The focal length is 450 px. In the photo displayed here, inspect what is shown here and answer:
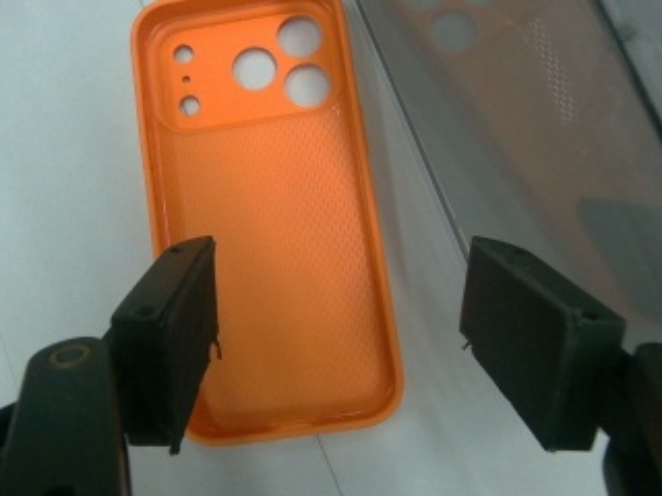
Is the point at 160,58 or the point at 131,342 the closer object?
the point at 131,342

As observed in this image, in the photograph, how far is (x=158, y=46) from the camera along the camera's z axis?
16.1 cm

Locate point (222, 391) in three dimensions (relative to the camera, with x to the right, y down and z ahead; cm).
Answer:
(-3.7, 4.9, 14.9)

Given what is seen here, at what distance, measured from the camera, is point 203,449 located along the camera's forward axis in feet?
0.490

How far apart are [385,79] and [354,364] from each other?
10.2 centimetres

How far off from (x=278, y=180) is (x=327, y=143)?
0.022 meters

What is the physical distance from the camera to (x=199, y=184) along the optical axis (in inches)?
6.15

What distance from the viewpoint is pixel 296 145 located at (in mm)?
158

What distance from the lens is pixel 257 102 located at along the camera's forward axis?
160 mm

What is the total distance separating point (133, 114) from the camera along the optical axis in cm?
16.3

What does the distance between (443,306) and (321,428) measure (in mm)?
57

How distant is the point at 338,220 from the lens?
15.6cm

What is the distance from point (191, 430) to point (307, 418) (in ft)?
0.123

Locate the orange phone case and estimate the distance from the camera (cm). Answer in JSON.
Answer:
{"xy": [276, 236], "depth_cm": 15.5}

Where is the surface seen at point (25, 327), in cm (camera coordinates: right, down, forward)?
(-11.0, 2.9, 15.3)

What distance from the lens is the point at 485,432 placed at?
150 mm
